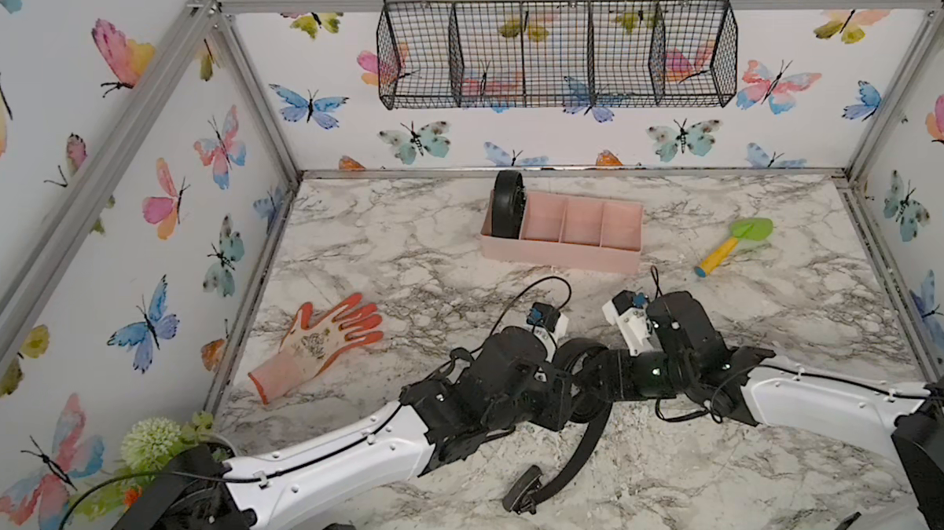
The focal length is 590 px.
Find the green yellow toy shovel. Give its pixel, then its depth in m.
(750, 230), 1.117 m
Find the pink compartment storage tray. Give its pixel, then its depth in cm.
(569, 230), 114.4 cm
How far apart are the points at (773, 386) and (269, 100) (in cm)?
100.2
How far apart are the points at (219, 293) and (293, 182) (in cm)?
30.8
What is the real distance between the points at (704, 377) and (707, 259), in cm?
42.4
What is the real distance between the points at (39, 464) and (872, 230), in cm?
136.5
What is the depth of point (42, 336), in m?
0.68
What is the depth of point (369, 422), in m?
0.55
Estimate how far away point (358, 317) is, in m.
1.00
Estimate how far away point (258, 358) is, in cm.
96.9
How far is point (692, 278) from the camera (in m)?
1.07
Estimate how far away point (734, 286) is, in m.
1.06
